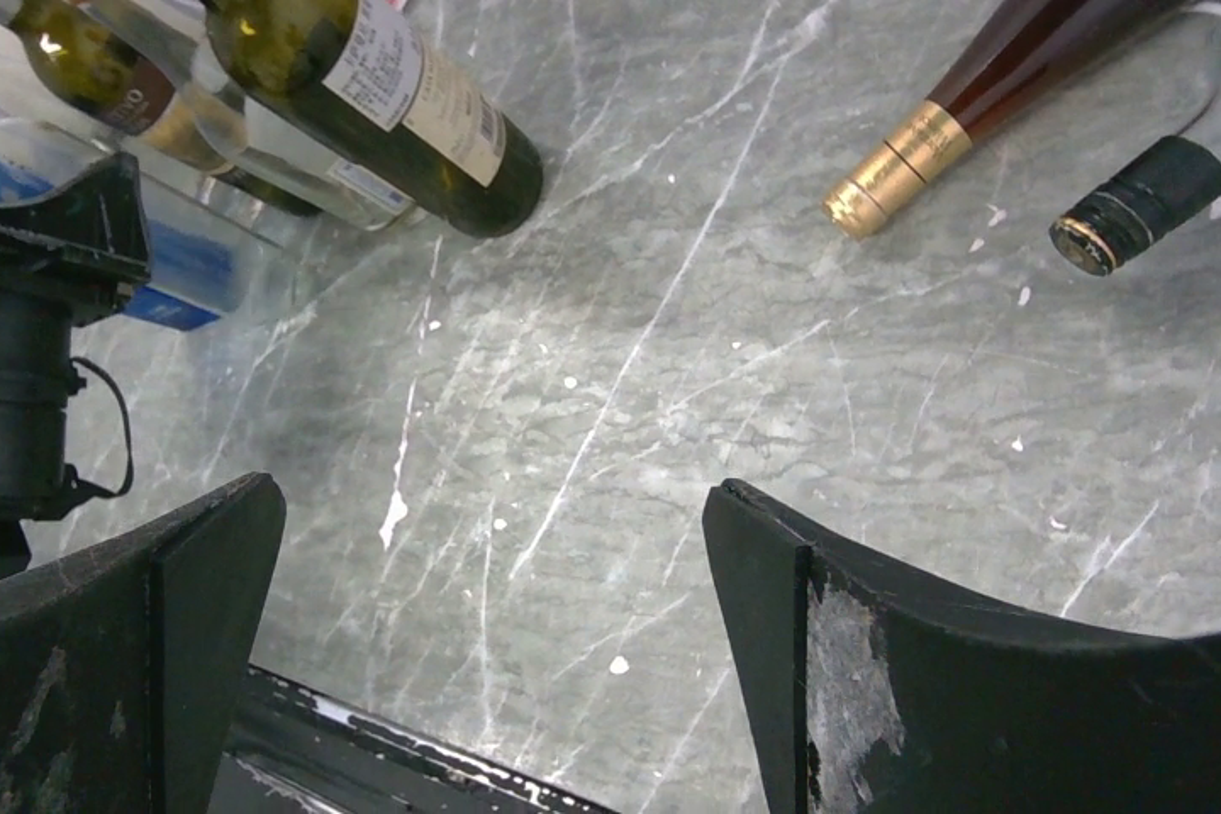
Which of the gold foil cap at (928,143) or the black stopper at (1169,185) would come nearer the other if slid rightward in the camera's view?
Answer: the gold foil cap
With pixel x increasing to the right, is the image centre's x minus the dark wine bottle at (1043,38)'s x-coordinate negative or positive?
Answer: negative
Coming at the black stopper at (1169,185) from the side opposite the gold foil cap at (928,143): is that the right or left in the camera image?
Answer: right
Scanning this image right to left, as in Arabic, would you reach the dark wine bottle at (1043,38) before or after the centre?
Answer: before
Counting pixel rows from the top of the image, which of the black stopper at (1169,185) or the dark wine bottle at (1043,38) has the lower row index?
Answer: the dark wine bottle
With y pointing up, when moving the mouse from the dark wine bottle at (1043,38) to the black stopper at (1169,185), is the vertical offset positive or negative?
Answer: negative
